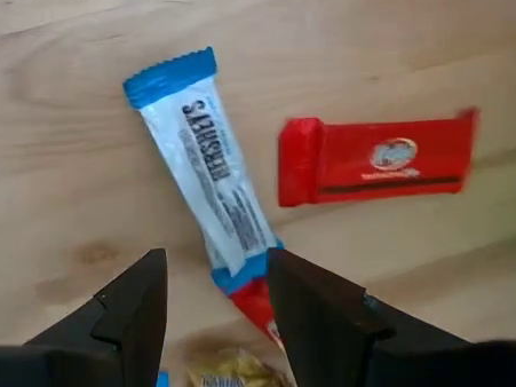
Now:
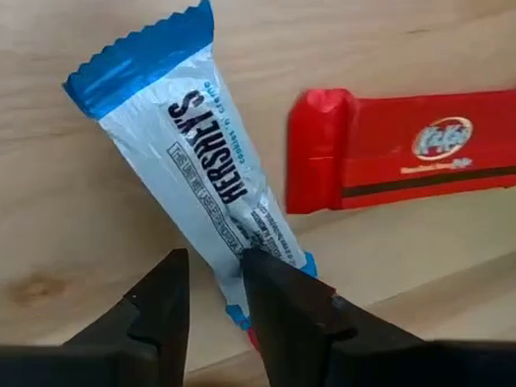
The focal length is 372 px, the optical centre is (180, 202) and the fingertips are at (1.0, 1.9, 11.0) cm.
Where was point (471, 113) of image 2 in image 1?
[415, 136]
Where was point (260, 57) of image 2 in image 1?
[257, 96]
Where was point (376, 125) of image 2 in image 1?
[341, 143]
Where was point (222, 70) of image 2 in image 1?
[223, 97]
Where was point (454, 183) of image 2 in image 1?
[407, 188]
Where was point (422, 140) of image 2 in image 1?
[378, 155]
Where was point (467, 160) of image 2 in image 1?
[415, 171]
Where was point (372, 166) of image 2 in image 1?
[339, 173]
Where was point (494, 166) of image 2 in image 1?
[438, 176]
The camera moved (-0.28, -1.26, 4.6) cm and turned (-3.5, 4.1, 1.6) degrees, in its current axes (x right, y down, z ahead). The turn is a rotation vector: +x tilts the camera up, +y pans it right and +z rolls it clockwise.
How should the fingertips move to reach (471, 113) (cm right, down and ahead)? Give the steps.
Same point in image 1: (415, 136)
Lens distortion: small
Corrected for the turn = (415, 136) rotated by (3.5, -4.1, -1.6) degrees = (380, 109)
Parallax in x = 380 - 471 = -91 px
Pixels from centre = 380 - 180 = 200 px
Depth = (focal length * move right - pixels from centre * move ahead) / parallax = (372 * (-0.28) - 200 * 4.6) / (-91) = (-104.16 - 920) / (-91) = -1024.16 / (-91) = 11.3 cm
Right of the camera = (x - centre x) * depth / focal length = (471 - 180) * 11.3 / 372 = 8.8 cm
Down from the camera = (y - centre y) * depth / focal length = (113 - 202) * 11.3 / 372 = -2.7 cm
Offset = (right, down, depth) - fingertips = (8.8, -2.7, 11.3) - (1.0, 1.9, 11.0) = (7.8, -4.6, 0.3) cm
Would closing now pinch that exact spot? no
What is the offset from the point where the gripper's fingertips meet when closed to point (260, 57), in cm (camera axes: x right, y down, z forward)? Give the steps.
Same point in image 1: (257, 96)
Lens distortion: small
Corrected for the turn = (257, 96) rotated by (3.5, -4.1, -1.6) degrees = (228, 71)
Parallax in x = 228 - 260 = -32 px
Pixels from centre = 228 - 180 = 48 px
Depth = (focal length * move right - pixels from centre * move ahead) / parallax = (372 * (-0.28) - 48 * 4.6) / (-32) = (-104.16 - 220.8) / (-32) = -324.96 / (-32) = 10.2 cm
Right of the camera = (x - centre x) * depth / focal length = (260 - 180) * 10.2 / 372 = 2.2 cm
Down from the camera = (y - centre y) * depth / focal length = (57 - 202) * 10.2 / 372 = -4.0 cm
Offset = (right, down, depth) - fingertips = (2.2, -4.0, 10.2) - (1.0, 1.9, 11.0) = (1.2, -5.9, -0.8) cm
Would closing now pinch that exact spot? no
